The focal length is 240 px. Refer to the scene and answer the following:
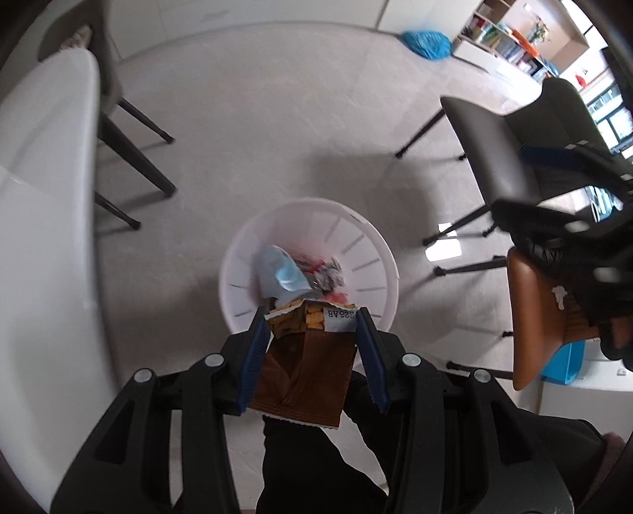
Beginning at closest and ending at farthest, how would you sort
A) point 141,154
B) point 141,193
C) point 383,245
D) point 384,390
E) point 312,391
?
1. point 384,390
2. point 312,391
3. point 383,245
4. point 141,154
5. point 141,193

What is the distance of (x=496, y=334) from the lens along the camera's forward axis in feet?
3.084

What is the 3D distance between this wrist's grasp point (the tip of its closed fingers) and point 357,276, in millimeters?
297

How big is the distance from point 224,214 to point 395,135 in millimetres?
858

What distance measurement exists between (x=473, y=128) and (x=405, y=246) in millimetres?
530

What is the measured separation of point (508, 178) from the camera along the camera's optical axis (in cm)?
51.8

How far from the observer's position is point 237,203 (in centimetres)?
85.5

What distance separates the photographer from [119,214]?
0.590 meters

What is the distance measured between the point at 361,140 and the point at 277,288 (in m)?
0.867

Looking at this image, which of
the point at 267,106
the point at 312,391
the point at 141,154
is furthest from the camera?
the point at 267,106

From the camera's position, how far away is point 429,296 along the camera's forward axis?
90.6 centimetres

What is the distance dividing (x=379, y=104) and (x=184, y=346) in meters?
1.407

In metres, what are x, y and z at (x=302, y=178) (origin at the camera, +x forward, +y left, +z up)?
(0.906, 0.034, 0.312)

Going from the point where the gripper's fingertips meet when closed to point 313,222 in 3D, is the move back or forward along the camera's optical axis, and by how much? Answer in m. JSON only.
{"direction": "forward", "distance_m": 0.229}

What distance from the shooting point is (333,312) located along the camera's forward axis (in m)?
0.110

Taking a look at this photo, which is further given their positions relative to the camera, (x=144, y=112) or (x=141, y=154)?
(x=144, y=112)

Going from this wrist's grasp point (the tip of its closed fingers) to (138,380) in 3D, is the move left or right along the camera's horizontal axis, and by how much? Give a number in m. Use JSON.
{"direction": "left", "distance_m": 0.057}

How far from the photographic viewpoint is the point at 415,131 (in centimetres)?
104.4

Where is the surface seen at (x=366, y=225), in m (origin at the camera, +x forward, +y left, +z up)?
(0.323, -0.075, 0.046)

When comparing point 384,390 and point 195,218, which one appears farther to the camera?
point 195,218

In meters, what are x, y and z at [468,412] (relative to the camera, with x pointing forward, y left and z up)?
(0.053, -0.049, -0.048)

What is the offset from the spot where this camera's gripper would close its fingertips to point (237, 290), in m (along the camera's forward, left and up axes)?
(0.229, 0.114, -0.014)

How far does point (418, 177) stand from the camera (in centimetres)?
99.1

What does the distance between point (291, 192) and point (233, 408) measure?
2.895 feet

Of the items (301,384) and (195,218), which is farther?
(195,218)

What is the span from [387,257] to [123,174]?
1.134 m

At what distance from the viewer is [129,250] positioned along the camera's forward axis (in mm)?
764
